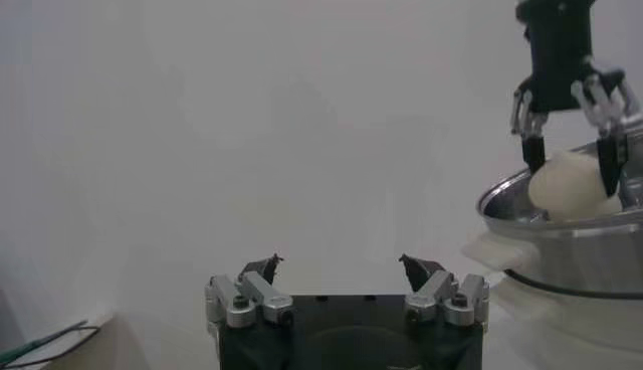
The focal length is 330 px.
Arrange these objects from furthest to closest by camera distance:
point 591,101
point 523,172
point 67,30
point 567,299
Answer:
point 67,30 > point 523,172 > point 567,299 > point 591,101

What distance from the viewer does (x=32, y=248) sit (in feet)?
2.13

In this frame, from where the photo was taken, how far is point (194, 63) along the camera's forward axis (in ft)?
2.08

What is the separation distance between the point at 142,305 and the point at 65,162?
0.32m

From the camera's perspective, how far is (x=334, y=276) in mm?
685

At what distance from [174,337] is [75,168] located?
391 mm

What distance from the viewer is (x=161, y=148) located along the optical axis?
645 millimetres

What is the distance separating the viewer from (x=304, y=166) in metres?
0.66

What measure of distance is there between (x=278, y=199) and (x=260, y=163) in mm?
80

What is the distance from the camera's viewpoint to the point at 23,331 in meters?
0.66

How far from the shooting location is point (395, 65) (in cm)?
65.5

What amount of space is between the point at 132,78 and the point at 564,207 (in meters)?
0.72

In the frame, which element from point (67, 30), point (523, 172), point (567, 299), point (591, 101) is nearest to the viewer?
point (591, 101)

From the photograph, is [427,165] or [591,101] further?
[427,165]

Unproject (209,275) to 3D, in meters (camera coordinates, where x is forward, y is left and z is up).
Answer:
(0.671, 0.231, -0.182)

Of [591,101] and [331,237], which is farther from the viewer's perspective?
[331,237]

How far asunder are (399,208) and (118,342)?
0.64 metres

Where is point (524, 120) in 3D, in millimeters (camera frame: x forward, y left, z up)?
(350, -216, 71)

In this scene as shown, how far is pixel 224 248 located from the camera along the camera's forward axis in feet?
2.19

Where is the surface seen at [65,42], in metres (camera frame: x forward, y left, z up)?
(0.620, 0.488, 0.272)

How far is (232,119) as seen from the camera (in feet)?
2.12

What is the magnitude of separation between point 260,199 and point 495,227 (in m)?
0.43
